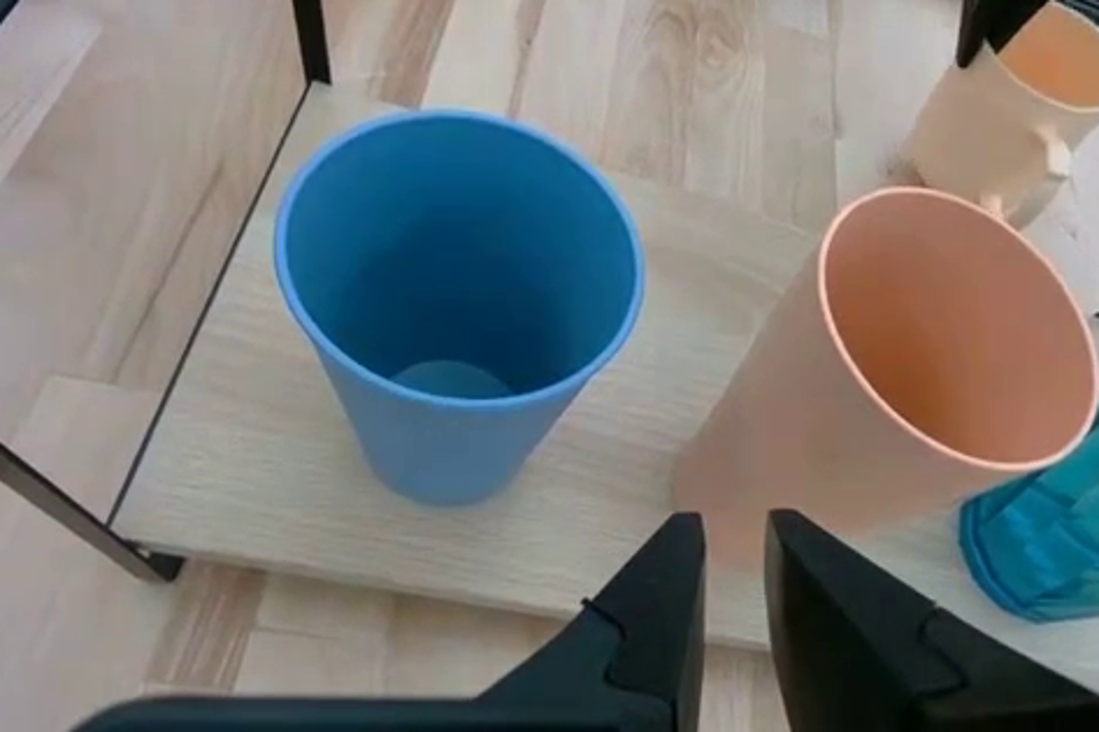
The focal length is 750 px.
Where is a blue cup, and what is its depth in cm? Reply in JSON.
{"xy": [461, 261], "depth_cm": 22.5}
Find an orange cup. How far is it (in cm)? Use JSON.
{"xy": [911, 393], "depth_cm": 23.3}
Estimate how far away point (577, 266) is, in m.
0.20
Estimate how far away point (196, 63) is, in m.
0.34
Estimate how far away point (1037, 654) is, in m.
0.29
